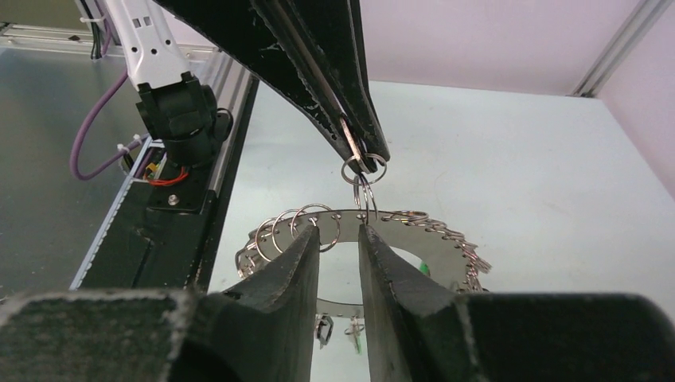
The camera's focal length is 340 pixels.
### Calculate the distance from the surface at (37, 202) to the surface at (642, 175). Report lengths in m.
0.940

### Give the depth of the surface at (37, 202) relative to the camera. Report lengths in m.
0.460

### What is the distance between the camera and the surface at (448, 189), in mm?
530

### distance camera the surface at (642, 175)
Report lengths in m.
0.583

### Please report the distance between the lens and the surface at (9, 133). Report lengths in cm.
53.2

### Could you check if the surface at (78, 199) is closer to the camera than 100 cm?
Yes

